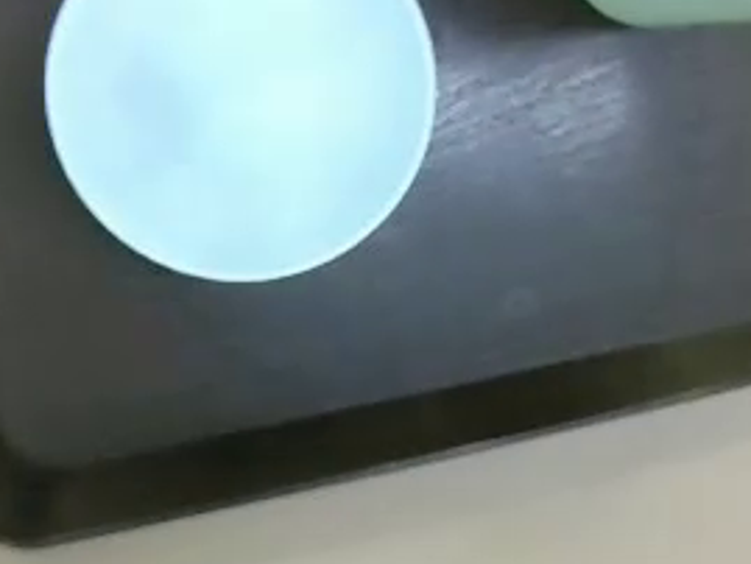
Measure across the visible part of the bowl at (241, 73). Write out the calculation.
Actual span: about 13.1 cm
Edges: (46, 86), (434, 86)
Span in the image = 434 - 46 = 388 px
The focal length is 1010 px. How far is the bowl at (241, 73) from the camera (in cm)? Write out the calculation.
Distance from the camera = focal length * actual span / span in the image = 1010 * 13.1 / 388 = 34.1 cm
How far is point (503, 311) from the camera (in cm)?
39.4
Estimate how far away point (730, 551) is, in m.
0.480
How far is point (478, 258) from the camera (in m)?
0.385
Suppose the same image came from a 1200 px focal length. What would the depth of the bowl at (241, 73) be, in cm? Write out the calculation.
Distance from the camera = focal length * actual span / span in the image = 1200 * 13.1 / 388 = 40.5 cm
